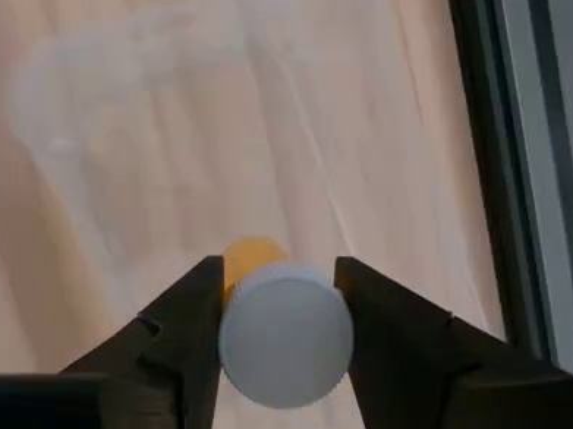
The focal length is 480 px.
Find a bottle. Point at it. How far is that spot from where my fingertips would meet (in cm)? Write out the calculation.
Where the fingertips would meet: at (285, 274), depth ≈ 10.9 cm
Bottle: at (283, 334), depth ≈ 8.8 cm
Ahead = object depth − fingertip depth = 8.8 − 10.9 = -2.1 cm
Right of the fingertips ≈ -0.2 cm
Down from the fingertips ≈ 0.8 cm
Total distance = √(ahead² + right² + down²) = √((-2.1)² + (-0.2)² + 0.8²) = 2.3 cm
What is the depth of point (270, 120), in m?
0.258
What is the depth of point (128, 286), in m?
0.241
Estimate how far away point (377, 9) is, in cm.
27.3
